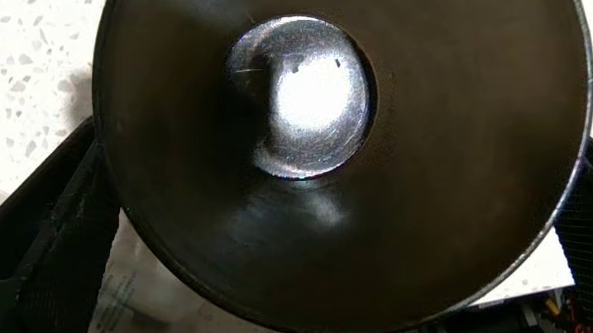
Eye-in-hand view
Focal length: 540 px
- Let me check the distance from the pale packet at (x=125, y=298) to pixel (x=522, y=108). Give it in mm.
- about 144mm
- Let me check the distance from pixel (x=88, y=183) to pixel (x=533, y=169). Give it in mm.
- about 71mm
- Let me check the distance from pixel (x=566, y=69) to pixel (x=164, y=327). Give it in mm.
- about 152mm
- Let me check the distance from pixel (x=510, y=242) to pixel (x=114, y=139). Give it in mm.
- about 61mm
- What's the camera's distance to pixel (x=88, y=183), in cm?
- about 9cm
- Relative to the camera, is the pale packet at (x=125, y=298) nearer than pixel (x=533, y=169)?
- no
